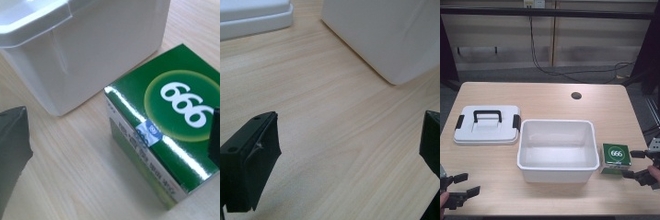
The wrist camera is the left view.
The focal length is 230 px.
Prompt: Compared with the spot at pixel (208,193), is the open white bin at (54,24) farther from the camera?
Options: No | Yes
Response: No

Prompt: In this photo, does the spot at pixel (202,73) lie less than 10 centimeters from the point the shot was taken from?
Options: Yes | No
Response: No

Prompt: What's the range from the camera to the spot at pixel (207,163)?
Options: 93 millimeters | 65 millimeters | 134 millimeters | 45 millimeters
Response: 134 millimeters

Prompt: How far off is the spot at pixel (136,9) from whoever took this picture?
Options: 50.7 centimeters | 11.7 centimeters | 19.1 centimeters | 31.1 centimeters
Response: 19.1 centimeters

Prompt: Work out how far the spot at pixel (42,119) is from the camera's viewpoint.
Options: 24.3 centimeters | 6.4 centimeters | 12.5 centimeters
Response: 24.3 centimeters

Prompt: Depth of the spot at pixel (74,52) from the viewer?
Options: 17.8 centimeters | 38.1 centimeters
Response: 17.8 centimeters

